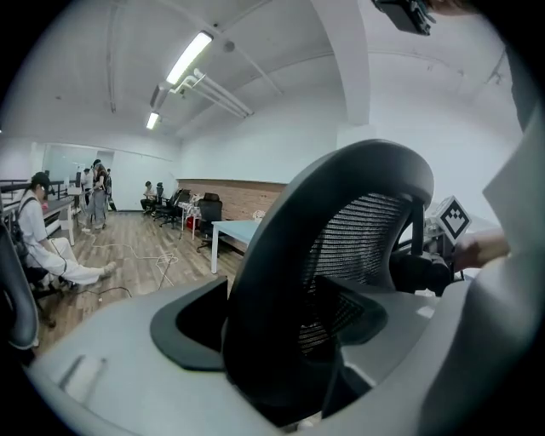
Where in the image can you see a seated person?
(48, 242)

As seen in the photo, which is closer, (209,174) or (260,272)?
(260,272)

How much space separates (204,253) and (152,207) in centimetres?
329.0

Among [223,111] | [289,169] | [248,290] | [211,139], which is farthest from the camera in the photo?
[211,139]

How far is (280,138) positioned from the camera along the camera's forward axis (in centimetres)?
183.3

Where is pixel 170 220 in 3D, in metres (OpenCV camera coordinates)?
(-3.222, 0.101, 3.441)

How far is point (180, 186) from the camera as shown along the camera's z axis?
14.644 feet

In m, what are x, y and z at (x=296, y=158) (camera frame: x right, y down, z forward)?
(0.337, -0.820, 1.704)

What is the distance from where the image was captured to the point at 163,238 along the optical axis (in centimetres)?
235.7

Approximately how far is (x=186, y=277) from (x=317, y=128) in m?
2.726

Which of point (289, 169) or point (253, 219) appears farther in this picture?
point (253, 219)

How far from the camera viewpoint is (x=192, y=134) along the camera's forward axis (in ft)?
12.163

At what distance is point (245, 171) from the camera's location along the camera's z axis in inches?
87.84

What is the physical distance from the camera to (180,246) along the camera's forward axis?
7.338 feet

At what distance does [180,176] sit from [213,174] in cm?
240.4

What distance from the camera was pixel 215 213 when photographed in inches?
104.75

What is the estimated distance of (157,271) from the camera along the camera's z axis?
53.46 inches

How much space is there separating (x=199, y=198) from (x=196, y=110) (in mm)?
2434
